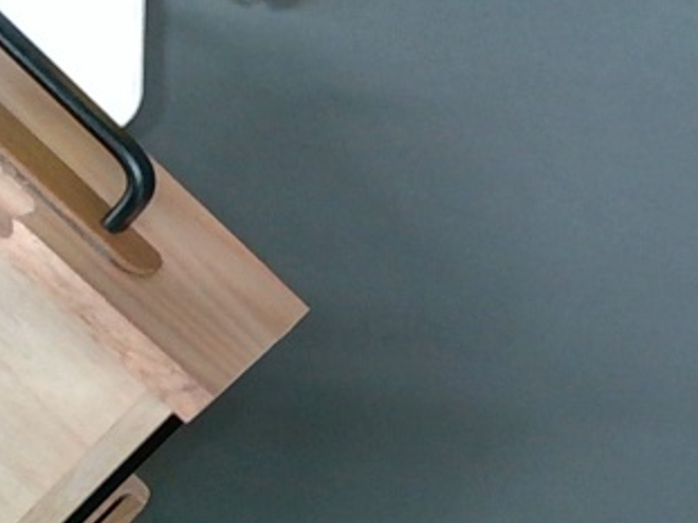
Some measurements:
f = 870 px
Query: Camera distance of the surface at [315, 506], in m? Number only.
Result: 0.667
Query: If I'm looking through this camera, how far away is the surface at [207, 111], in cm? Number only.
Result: 61.5
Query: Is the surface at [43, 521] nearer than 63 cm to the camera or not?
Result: yes
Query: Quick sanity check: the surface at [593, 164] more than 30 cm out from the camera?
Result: yes
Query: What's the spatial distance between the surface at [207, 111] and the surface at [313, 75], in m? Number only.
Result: 0.077
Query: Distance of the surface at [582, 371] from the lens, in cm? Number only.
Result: 60.4
